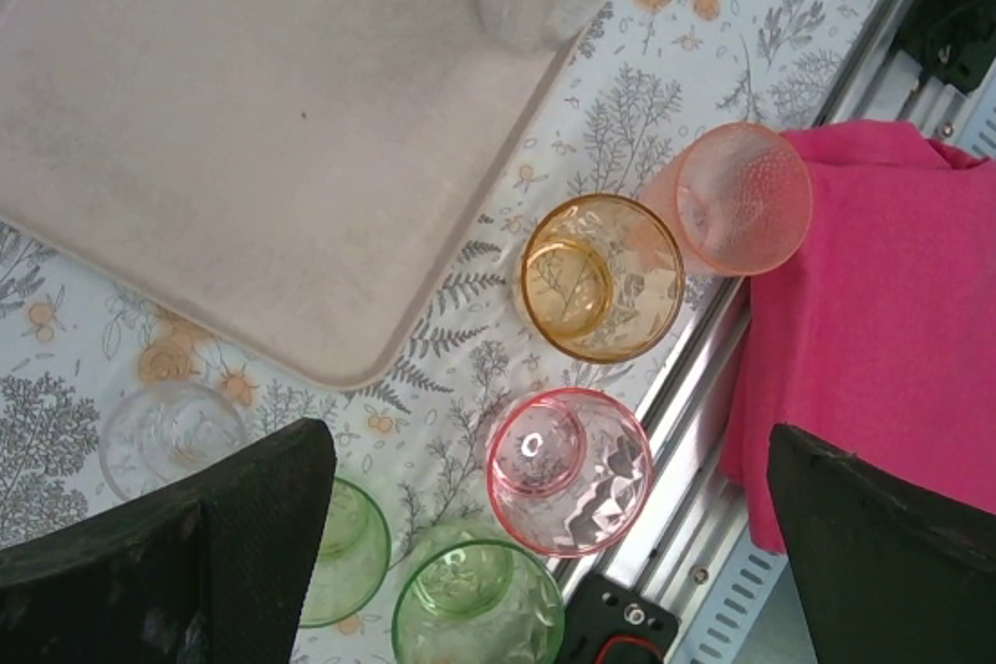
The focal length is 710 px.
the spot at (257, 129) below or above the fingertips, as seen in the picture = above
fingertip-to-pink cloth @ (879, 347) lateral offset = 201 millimetres to the right
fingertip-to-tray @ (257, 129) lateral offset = 163 millimetres to the left
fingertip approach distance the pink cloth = 197 millimetres
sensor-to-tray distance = 391 millimetres
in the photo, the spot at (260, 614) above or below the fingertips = below
